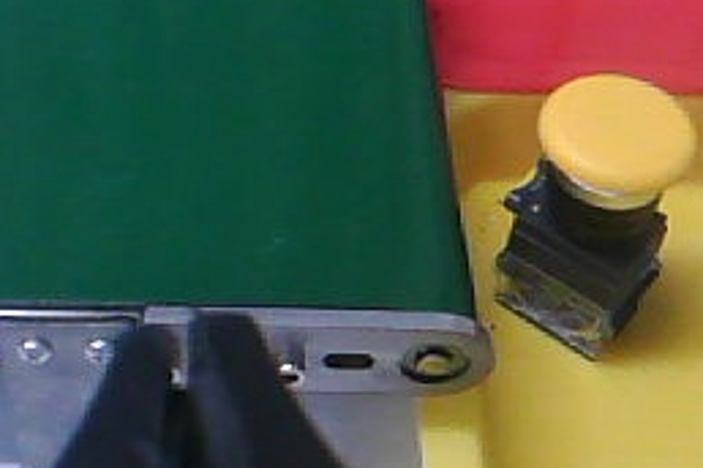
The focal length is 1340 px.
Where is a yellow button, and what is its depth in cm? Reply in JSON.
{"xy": [614, 134], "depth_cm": 33.5}
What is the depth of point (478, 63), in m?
0.460
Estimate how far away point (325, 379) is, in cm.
31.8
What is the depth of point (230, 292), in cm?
31.3
